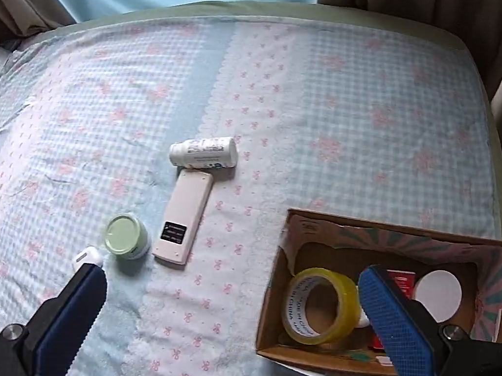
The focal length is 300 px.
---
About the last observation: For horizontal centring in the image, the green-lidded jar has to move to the right.
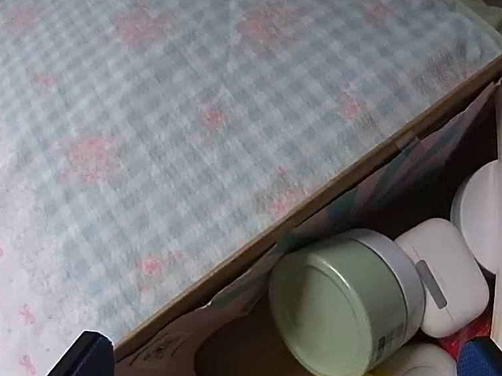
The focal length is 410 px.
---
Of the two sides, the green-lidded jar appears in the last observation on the right.
